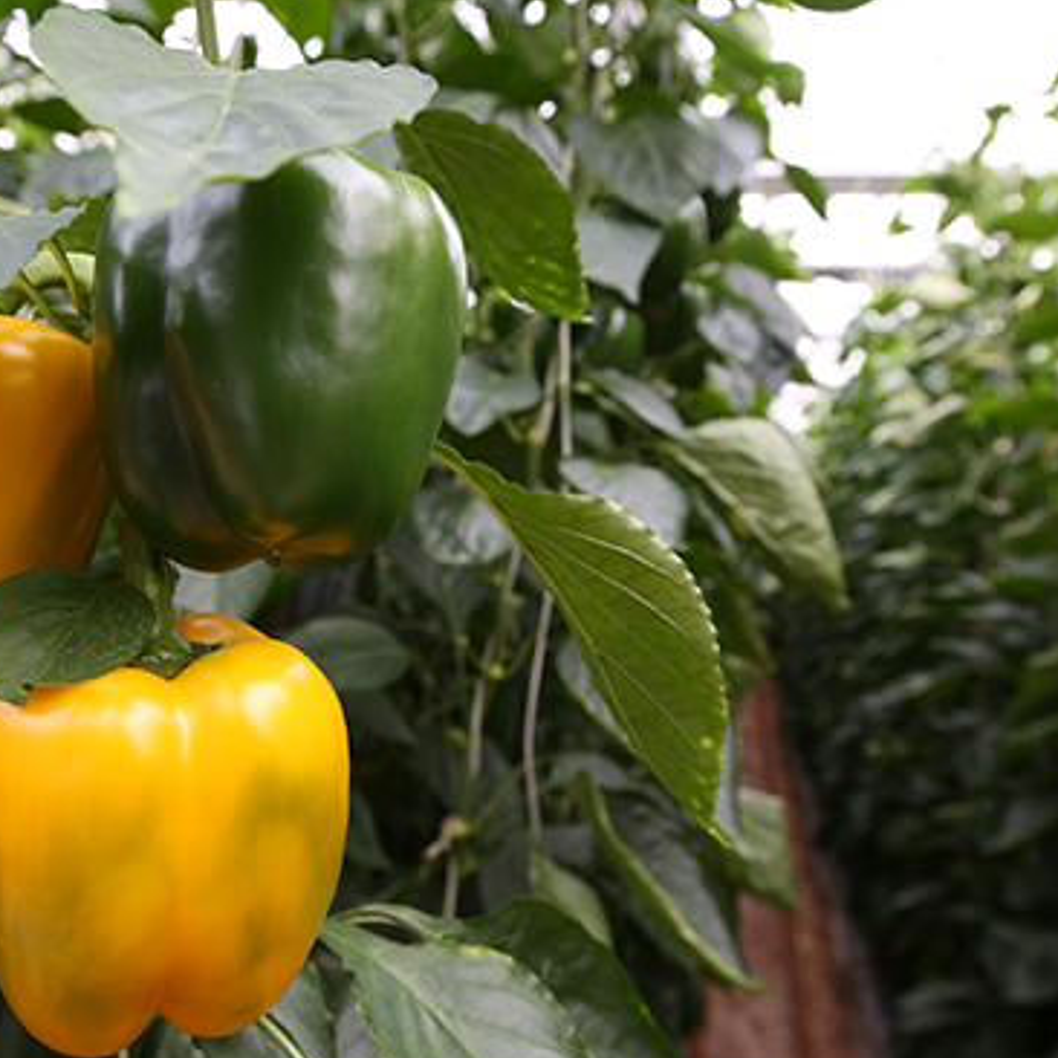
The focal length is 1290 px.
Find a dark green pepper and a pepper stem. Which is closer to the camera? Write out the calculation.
Dark green pepper: at (278, 362), depth ≈ 27.8 cm
Pepper stem: at (157, 594), depth ≈ 31.6 cm
Compare the depths: 27.8 < 31.6
Closer to the camera: dark green pepper
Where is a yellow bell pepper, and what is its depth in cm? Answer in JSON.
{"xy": [148, 839], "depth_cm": 27.3}
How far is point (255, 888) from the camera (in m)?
0.29
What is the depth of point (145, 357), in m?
0.28
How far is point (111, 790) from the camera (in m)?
0.27
